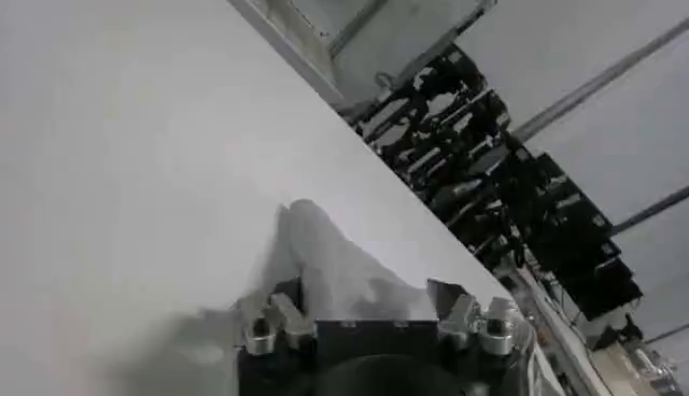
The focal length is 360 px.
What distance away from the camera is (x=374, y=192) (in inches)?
18.55

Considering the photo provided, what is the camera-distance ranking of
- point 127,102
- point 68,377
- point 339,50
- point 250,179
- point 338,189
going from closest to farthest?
point 68,377, point 127,102, point 250,179, point 338,189, point 339,50

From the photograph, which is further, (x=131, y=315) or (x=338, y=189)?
(x=338, y=189)

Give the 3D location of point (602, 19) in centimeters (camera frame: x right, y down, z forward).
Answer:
(111.0, -79.0, 152.3)

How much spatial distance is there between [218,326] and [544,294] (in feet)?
6.12

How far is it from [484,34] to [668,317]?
3.44 m

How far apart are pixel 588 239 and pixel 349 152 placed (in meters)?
1.53

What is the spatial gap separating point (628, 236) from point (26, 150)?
10.219ft

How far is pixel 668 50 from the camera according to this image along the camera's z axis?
5.429ft

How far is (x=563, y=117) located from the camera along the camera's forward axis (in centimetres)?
181.5

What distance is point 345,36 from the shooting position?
115.3 centimetres

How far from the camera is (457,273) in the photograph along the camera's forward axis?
0.57m

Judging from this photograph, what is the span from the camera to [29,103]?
15.6 centimetres

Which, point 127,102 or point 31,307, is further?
point 127,102

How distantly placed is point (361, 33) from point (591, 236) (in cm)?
131.4

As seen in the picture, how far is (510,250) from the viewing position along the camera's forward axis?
1.50 meters

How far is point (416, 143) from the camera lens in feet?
3.42

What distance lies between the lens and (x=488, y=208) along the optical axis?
1508 millimetres

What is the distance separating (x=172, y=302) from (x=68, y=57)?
0.14m

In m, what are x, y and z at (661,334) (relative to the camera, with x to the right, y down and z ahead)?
(3.040, 1.265, 3.399)

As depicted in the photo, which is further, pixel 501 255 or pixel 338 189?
pixel 501 255

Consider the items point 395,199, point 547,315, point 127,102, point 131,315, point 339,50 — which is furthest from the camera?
point 547,315

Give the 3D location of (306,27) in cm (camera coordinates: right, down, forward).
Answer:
(-12.0, -53.4, 107.8)
